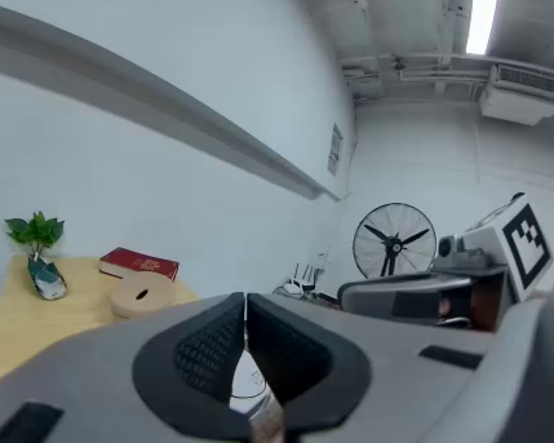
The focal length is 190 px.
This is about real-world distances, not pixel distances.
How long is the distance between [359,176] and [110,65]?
298.8cm

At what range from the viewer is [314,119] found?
1.626 metres

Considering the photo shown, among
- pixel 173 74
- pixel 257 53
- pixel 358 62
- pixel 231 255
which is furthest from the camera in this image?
pixel 358 62

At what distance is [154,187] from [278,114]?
899 millimetres

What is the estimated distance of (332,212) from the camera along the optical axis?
9.314 feet

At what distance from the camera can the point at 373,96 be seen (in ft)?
8.437

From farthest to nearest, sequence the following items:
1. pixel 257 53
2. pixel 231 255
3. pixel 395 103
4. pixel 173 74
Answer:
pixel 395 103 → pixel 231 255 → pixel 257 53 → pixel 173 74

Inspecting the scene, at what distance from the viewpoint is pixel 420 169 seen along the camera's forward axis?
7.732ft

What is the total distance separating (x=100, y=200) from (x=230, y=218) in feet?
2.544

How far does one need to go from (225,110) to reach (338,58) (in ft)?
7.147

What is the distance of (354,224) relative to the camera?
274.3 cm

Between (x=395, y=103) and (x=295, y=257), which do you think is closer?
(x=295, y=257)

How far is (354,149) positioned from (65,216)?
3.294m

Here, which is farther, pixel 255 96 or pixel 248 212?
pixel 248 212

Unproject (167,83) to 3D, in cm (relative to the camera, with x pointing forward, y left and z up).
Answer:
(55.3, 40.6, 52.5)

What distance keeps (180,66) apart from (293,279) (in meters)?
2.164

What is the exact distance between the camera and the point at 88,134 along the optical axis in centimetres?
47.6

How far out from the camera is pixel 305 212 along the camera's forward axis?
220.6 centimetres

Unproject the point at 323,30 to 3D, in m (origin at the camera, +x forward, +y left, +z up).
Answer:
(1.531, -0.593, 2.021)

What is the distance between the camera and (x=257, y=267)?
1656 millimetres

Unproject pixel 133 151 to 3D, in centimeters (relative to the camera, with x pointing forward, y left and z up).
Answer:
(64.7, 59.7, 28.5)

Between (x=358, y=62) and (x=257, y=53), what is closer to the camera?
(x=257, y=53)

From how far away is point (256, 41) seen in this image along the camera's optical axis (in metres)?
0.852
